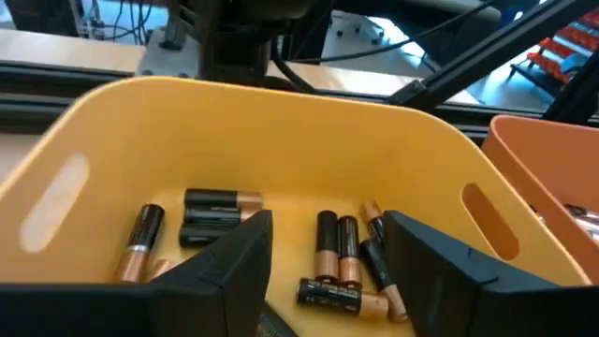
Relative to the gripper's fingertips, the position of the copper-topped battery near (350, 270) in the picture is lower.
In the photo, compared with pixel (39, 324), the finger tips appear higher.
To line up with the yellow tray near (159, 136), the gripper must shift left.
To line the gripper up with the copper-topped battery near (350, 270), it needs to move 1.7 cm right.
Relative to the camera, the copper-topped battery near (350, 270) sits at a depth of 17.3 cm.
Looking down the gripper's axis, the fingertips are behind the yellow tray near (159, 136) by 6.9 cm.
